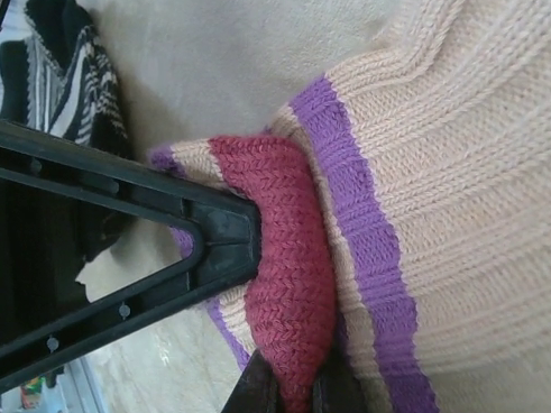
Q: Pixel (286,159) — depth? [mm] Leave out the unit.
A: 89
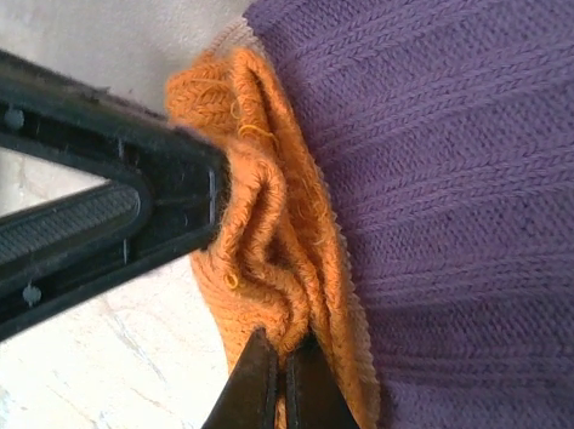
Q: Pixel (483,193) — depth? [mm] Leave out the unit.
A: 86
